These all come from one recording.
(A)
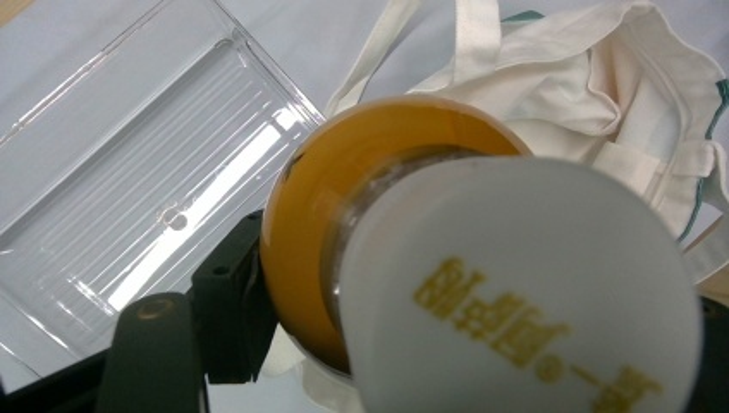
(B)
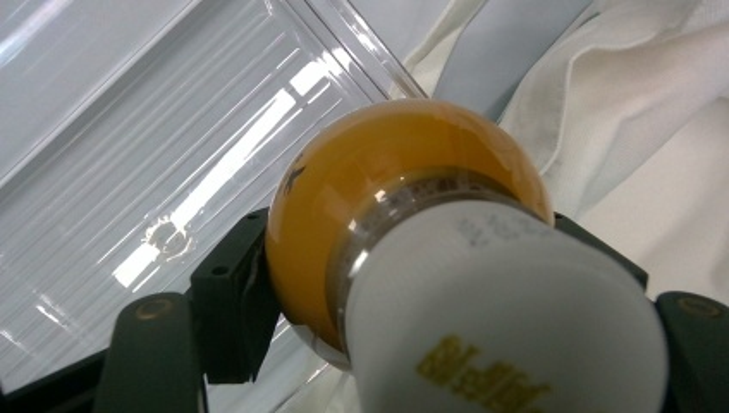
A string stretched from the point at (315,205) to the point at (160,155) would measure 14.5 cm.
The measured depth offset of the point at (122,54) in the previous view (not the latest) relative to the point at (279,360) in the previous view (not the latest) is 7.3 cm.
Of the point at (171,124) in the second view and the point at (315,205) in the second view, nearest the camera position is the point at (315,205) in the second view.
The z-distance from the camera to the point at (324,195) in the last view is 8.4 cm.
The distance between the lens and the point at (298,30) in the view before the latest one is 29.1 cm.
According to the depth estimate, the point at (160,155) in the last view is 19.2 cm from the camera.
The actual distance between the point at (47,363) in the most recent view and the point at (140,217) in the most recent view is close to 9.8 cm.
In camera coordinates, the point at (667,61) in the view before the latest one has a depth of 25.0 cm.
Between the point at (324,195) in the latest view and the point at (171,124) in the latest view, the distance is 14.4 cm.
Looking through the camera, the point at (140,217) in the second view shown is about 19.6 cm away.
